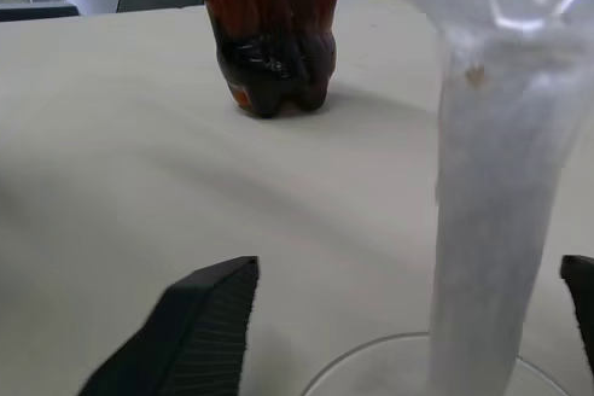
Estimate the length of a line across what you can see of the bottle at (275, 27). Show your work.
Physical span ≈ 6.0 cm
Edges: (213, 27), (331, 27)
Apparent span = 331 − 213 = 118 px
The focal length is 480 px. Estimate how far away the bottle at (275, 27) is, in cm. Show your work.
Depth = focal length × physical span ÷ apparent span = 480 × 6.0 ÷ 118 = 24.4 cm
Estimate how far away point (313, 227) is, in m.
0.180
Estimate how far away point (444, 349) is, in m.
0.087
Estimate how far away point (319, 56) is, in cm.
25.5
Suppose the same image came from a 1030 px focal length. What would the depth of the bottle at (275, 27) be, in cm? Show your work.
Depth = focal length × physical span ÷ apparent span = 1030 × 6.0 ÷ 118 = 52.4 cm
